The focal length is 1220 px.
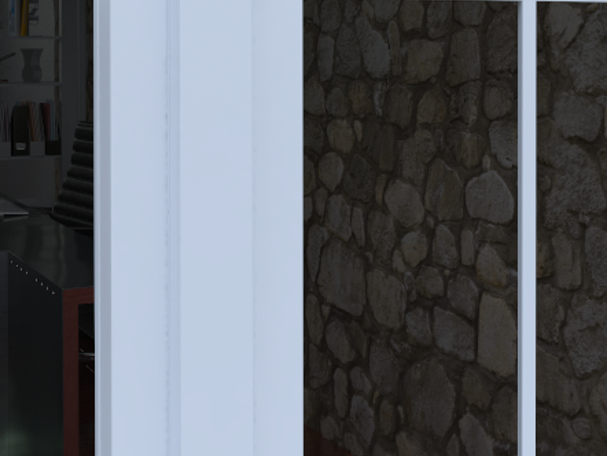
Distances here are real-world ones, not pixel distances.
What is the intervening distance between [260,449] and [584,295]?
1.89 m

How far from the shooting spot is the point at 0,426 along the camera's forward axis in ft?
12.2

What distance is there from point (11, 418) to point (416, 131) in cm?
144

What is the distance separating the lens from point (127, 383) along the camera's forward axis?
1.09 meters

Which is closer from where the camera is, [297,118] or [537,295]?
[297,118]

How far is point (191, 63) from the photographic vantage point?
1.06 meters

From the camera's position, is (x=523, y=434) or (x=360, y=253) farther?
(x=360, y=253)

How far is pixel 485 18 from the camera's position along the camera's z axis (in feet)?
10.5

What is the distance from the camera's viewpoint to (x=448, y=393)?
11.5 feet

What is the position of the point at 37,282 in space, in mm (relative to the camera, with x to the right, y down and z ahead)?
(-707, 139, 3321)

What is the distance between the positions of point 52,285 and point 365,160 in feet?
3.75

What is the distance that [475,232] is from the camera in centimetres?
332

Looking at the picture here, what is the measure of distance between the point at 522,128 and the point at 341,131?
273cm

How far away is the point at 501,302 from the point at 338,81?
3.60 ft

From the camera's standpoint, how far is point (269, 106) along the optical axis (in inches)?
43.9

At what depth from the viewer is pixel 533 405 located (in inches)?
52.0

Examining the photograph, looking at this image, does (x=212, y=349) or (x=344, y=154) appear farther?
(x=344, y=154)

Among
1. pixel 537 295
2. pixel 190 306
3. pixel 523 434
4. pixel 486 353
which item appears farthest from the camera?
pixel 486 353

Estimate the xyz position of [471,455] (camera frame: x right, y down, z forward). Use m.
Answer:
(0.46, 0.62, 3.43)

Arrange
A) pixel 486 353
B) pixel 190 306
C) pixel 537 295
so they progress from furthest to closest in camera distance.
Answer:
pixel 486 353 → pixel 537 295 → pixel 190 306

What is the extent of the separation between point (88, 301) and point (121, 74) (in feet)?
6.98

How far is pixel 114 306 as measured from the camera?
1.08 metres

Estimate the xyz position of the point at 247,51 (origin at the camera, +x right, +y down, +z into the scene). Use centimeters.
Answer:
(-5, -16, 108)
